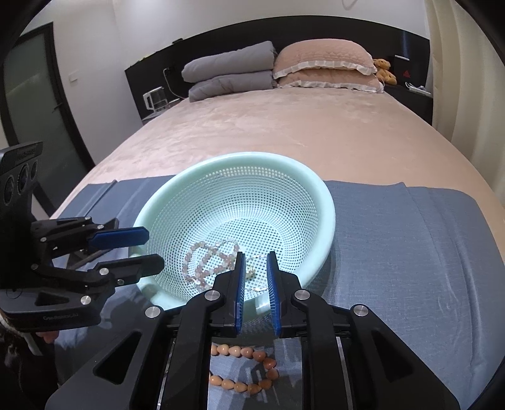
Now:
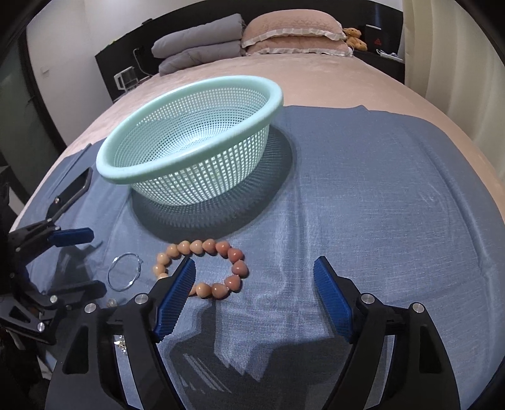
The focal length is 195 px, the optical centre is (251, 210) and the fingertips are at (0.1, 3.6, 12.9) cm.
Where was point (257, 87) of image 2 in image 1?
[303, 179]
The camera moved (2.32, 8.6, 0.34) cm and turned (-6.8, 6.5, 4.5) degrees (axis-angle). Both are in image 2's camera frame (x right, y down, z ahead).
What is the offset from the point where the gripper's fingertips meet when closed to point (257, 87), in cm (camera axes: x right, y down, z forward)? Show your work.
Match in image 1: (303, 179)
Lens distortion: too large to triangulate
Estimated depth ~ 19.2 cm
Right of the camera ~ 0.7 cm
Down from the camera ~ -14.2 cm
Offset = (right, down, depth) - fingertips = (0.7, -14.2, 19.2) - (0.1, 3.6, 12.9) = (0.6, -17.8, 6.3) cm
Would the fingertips close on that exact spot? no
